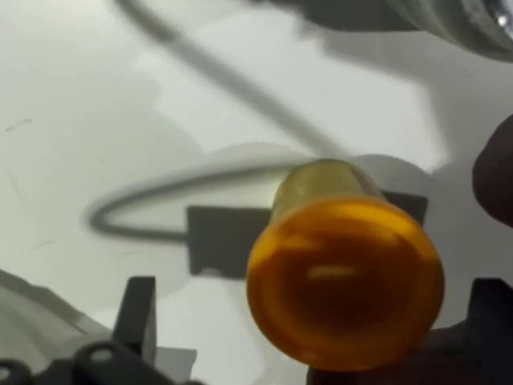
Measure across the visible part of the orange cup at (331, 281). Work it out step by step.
Actual size ~ 5.1 cm
Edges: (272, 345), (400, 209)
Size in pixels = sqrt((400 - 272)**2 + (345 - 209)**2) = 187 px
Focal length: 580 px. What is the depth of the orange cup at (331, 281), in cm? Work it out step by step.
Depth = focal length * actual size / size in pixels = 580 * 5.1 / 187 = 15.8 cm
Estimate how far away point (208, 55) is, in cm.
18.6
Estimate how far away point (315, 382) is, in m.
0.22
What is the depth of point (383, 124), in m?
0.19
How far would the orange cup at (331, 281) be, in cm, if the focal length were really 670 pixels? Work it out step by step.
Depth = focal length * actual size / size in pixels = 670 * 5.1 / 187 = 18.3 cm
